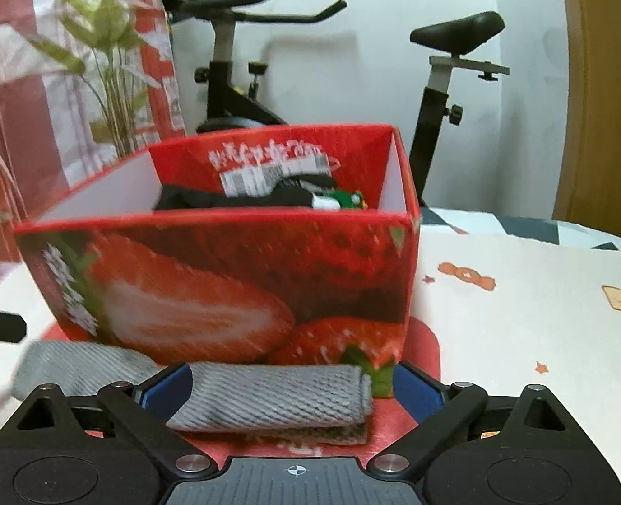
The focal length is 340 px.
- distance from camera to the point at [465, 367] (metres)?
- ~0.214 meters.
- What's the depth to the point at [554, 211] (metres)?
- ~0.528 meters.
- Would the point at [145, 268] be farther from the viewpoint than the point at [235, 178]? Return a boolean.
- False
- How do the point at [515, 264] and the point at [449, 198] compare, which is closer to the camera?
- The point at [515, 264].
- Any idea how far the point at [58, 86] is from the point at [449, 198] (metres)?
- ~1.177 meters.
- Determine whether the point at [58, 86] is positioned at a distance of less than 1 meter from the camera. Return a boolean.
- True
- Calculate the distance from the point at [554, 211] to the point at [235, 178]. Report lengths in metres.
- ~0.579 meters.
